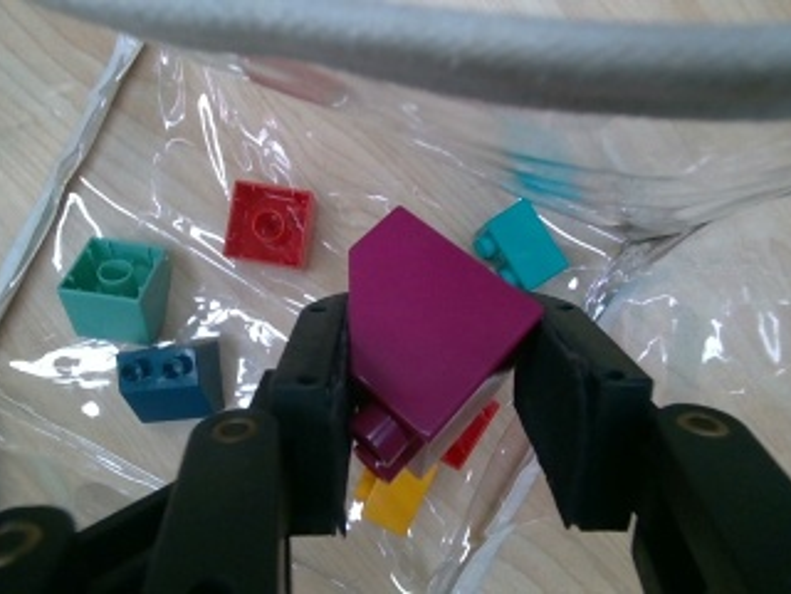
Prompt: If something is placed just right of the red brick @ [270, 223] in the picture, is it on the side of the red brick @ [270, 223] that faces the yellow brick @ [399, 498]? Answer in JSON.
Response: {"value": "yes"}

Prompt: Is the green brick @ [114, 288] lost if only the left half of the frame is kept? Answer in JSON.
Response: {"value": "no"}

Prompt: To crop this photo so the teal brick @ [520, 246] stays in but the red brick @ [270, 223] is cut off, which side should I trim from, left or right? Answer in JSON.
Response: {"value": "left"}

Prompt: Shove the teal brick @ [520, 246] away from the green brick @ [114, 288]: does it go left or right in this picture? Answer in JSON.
Response: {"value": "right"}

Prompt: If a finger tracing straight across the picture must touch the yellow brick @ [399, 498] before the dark blue brick @ [166, 379], does it start from the left or right? Answer in JSON.
Response: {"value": "right"}

Prompt: In a top-to-bottom list of what's in the photo, would the dark blue brick @ [166, 379] be placed ahead of the yellow brick @ [399, 498]? Answer in JSON.
Response: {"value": "yes"}

